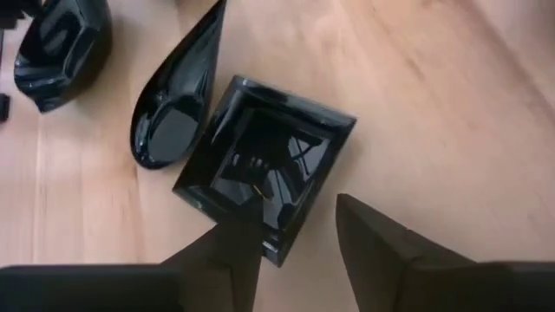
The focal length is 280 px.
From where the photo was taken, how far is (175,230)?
0.143m

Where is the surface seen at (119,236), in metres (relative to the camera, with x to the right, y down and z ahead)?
(-0.087, 0.044, 0.157)

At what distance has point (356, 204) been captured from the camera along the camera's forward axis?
0.310 ft

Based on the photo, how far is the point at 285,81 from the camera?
0.459 ft

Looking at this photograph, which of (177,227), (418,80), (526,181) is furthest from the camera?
(177,227)

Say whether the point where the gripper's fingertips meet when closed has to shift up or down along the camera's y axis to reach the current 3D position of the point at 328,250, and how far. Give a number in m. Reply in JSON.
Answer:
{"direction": "down", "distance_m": 0.019}

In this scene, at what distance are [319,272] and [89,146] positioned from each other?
16.7 centimetres

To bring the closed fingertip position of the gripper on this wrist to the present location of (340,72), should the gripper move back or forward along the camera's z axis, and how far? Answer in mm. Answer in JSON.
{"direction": "forward", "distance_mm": 21}

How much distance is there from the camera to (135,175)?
163 millimetres

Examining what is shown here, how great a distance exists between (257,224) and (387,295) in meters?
0.039

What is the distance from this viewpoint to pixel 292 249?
0.119 meters

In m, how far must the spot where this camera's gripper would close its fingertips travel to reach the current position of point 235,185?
0.033

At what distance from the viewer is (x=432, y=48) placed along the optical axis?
0.385 ft

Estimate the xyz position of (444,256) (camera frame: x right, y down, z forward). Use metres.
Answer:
(0.038, 0.022, 0.062)

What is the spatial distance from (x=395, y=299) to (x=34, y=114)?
277mm

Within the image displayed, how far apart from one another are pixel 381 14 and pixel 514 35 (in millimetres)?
52

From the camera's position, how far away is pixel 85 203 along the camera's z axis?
17.4 centimetres

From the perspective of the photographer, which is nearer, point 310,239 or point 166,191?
point 310,239

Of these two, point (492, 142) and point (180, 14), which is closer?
point (492, 142)

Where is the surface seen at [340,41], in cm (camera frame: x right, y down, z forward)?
(3.1, -5.6, 13.4)

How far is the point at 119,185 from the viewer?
16.6cm

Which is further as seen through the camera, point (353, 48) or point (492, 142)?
point (353, 48)

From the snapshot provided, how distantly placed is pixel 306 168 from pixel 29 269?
0.294 ft

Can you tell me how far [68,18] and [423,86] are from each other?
228mm

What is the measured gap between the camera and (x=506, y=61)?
0.348 feet

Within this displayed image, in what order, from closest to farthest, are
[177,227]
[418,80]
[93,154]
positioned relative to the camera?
[418,80]
[177,227]
[93,154]

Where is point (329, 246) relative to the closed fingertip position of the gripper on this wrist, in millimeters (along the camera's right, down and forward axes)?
(11, 17, 5)
